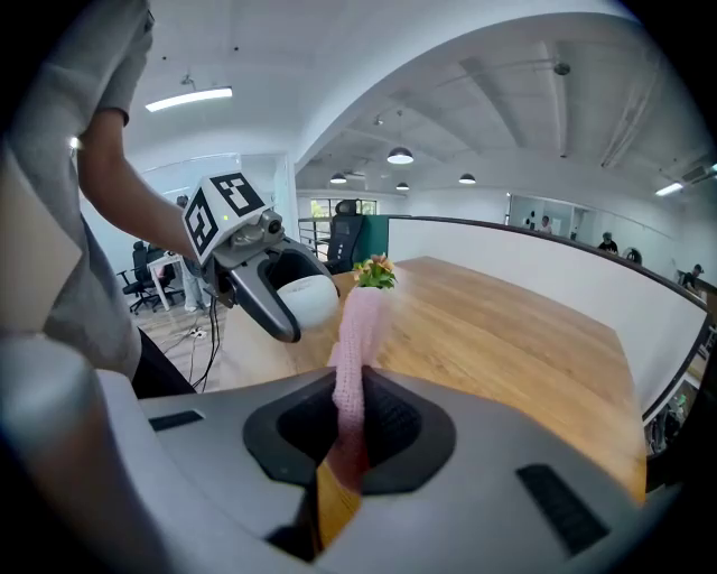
How far off is the spot at (243, 237) from the spot at (288, 366)?
A. 0.11 m
B. 0.23 m
C. 0.46 m
Answer: B. 0.23 m
The spot at (456, 223) or the spot at (376, 169): which one is nearer the camera?
A. the spot at (456, 223)
B. the spot at (376, 169)
Answer: A. the spot at (456, 223)
Need depth of the spot at (288, 366) from the camera.
A. 0.14 m
B. 0.27 m
Answer: B. 0.27 m
The spot at (456, 223) to the spot at (471, 164), how far?
A. 5.91 m
B. 4.16 m
Answer: A. 5.91 m
For this image, determine the depth of the spot at (370, 237).
A. 0.69 m
B. 0.32 m
C. 1.49 m
D. 3.22 m
Answer: C. 1.49 m
Could you work out the distance between the spot at (376, 169) and the spot at (370, 237)?
A. 5.32 m
B. 3.06 m
Answer: A. 5.32 m
Give me the range from the camera to the spot at (477, 183).
A. 13.61 m
B. 4.37 m
C. 7.71 m
Answer: B. 4.37 m
